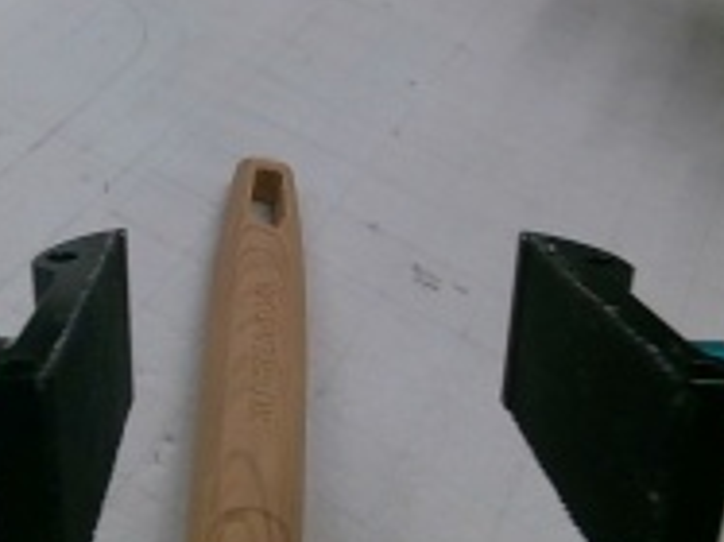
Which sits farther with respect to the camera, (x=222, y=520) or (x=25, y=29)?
(x=25, y=29)

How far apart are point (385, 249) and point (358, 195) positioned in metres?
0.02

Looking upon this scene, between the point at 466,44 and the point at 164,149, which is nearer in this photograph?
the point at 164,149

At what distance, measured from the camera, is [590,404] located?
0.09 m

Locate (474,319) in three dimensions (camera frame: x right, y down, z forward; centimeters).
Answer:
(2.7, 1.2, 22.0)

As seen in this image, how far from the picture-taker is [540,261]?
0.329 feet

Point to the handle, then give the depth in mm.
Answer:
(253,373), 171 mm

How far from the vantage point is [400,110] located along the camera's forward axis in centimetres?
27.3

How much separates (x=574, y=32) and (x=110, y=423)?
285 millimetres

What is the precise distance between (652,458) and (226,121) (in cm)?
19.3

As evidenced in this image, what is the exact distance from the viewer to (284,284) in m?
0.19

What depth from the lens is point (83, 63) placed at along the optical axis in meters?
0.25

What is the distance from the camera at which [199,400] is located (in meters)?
0.18

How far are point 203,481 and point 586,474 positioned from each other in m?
0.09

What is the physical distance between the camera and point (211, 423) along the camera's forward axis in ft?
0.54

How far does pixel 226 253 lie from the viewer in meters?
0.20

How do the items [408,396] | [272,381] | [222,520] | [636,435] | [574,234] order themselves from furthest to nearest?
[574,234] > [408,396] > [272,381] > [222,520] > [636,435]

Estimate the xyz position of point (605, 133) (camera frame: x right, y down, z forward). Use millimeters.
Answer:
(79, -45, 290)
